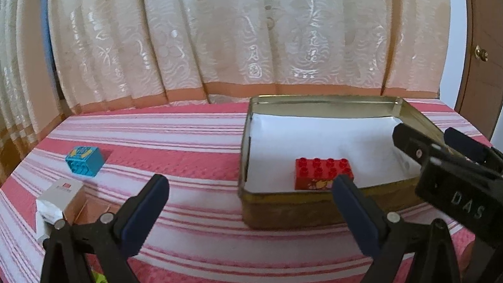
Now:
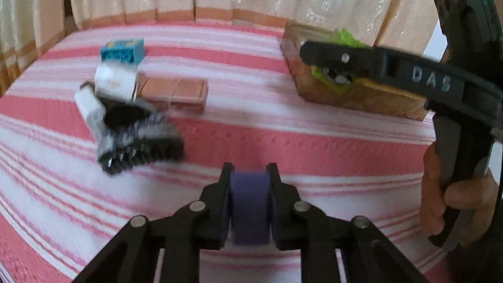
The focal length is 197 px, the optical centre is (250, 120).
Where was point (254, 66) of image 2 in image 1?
[201, 173]
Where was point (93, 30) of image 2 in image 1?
[81, 118]
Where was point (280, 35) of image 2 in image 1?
hidden
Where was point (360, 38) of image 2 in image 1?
[364, 82]
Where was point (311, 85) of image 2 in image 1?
[246, 213]
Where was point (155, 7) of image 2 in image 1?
[129, 94]
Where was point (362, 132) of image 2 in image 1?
[326, 269]
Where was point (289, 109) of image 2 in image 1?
[218, 244]
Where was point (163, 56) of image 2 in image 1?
[119, 162]
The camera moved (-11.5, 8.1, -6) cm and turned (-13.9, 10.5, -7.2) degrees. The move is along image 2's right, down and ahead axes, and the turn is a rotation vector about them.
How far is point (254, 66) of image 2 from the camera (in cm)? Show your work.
Match in image 1: (201, 173)
Lens distortion: small
Corrected for the turn = (201, 173) rotated by (13.9, -10.5, 7.2) degrees = (159, 117)
Shift in x = 159 - 254 = -95 px
Pixels from centre = 159 - 250 = -91 px
Depth = (focal length × move right - pixels from centre × move ahead) / shift = (197 × (-11.5) - (-91) × (-6)) / (-95) = (-2265.5 - 546) / (-95) = -2811.5 / (-95) = 29.6 cm
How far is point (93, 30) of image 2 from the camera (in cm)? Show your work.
Match in image 1: (81, 118)
Lens distortion: too large to triangulate
Estimated depth ≈ 35.2 cm
